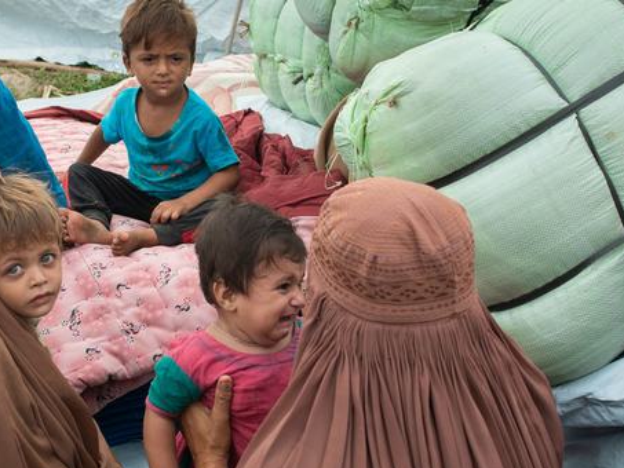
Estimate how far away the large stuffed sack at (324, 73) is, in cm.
411.7
